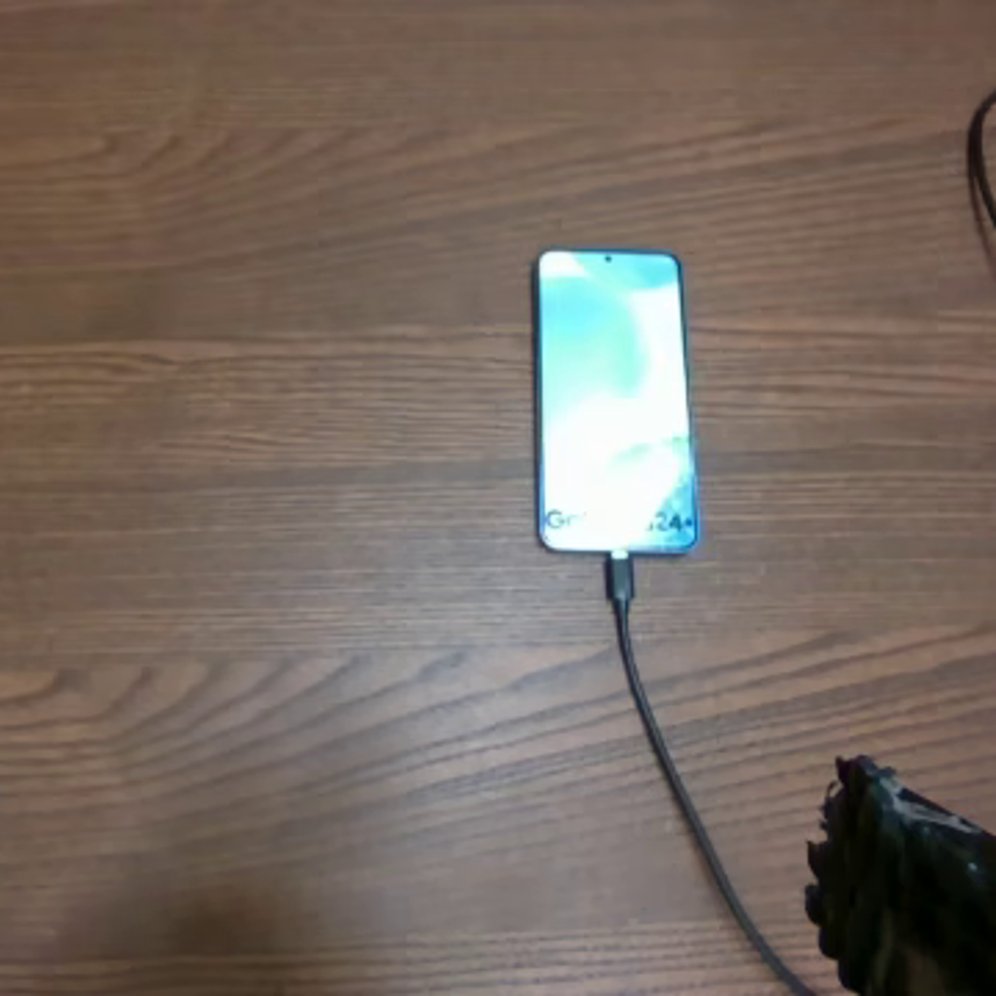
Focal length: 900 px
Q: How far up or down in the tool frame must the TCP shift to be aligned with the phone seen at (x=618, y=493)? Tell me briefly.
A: Shift 11.5 cm down.
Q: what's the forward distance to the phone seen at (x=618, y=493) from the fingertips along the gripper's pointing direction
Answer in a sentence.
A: In the gripper's forward direction, the gap from the tips to the phone measures 31.8 cm.
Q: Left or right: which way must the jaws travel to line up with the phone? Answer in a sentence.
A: In this image, the phone sits on the gripper's right.
